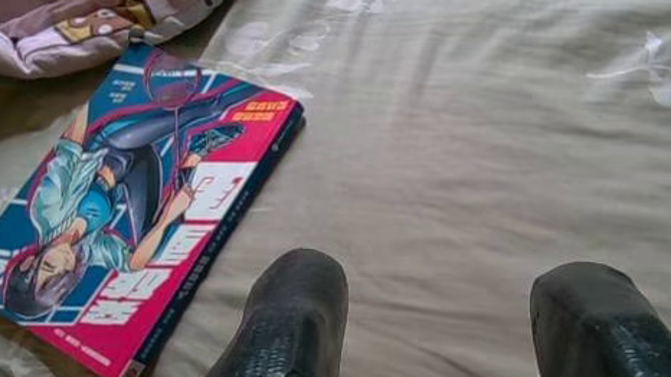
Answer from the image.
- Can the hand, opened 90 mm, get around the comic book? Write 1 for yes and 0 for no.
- 0
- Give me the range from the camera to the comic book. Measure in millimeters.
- 364 mm
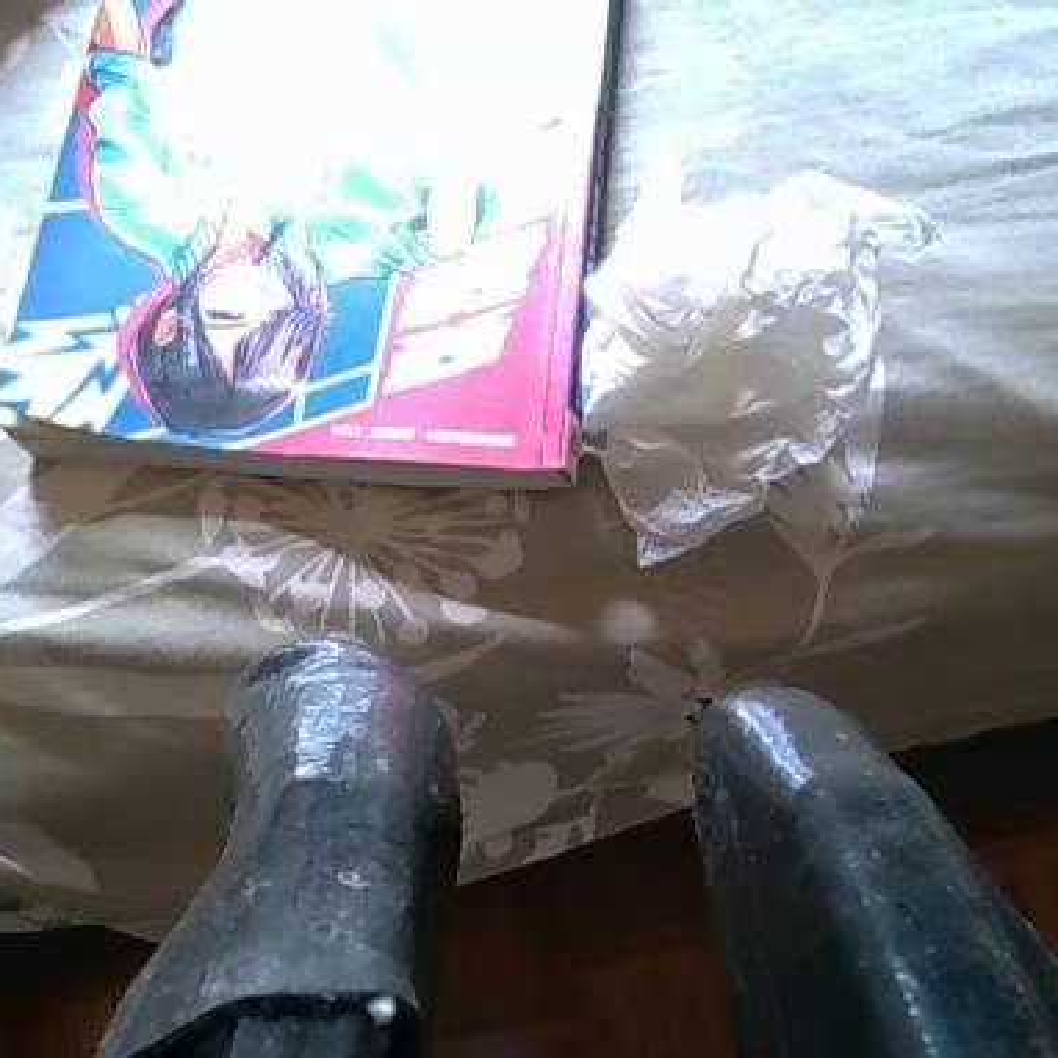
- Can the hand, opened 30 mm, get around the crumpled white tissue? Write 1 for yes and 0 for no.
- 0
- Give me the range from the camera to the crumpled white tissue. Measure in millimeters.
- 290 mm
